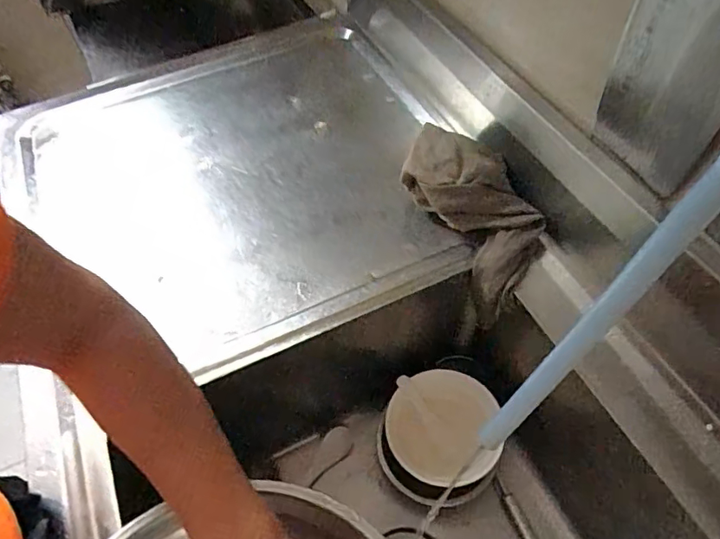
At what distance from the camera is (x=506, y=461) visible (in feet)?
2.365

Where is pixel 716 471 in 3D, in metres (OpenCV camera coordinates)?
(0.329, 0.187, 0.473)

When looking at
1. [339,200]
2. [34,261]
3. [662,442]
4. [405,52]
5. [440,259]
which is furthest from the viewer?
[405,52]

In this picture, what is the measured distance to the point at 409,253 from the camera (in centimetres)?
63.3

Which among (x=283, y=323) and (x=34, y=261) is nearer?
(x=34, y=261)

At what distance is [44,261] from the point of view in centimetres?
33.7

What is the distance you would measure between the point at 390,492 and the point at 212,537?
0.410 m

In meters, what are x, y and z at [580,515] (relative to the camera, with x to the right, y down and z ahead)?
(0.294, 0.328, 0.687)

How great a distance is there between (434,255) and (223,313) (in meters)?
0.258

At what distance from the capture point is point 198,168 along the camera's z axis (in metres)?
0.756

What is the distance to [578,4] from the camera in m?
0.700

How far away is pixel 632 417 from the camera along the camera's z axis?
20.53 inches

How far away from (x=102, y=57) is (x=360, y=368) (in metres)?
0.930

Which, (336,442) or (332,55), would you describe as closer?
(336,442)

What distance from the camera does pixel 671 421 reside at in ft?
1.637

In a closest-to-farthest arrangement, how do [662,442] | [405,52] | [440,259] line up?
[662,442]
[440,259]
[405,52]

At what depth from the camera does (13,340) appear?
1.135 feet

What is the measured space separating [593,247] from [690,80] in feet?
0.658

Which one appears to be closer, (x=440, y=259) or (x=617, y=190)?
(x=617, y=190)

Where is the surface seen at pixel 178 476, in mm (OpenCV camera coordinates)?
(-130, 148, 372)

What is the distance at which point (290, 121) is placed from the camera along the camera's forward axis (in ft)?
2.509

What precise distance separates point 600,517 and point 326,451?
378 millimetres

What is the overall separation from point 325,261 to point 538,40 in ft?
1.718
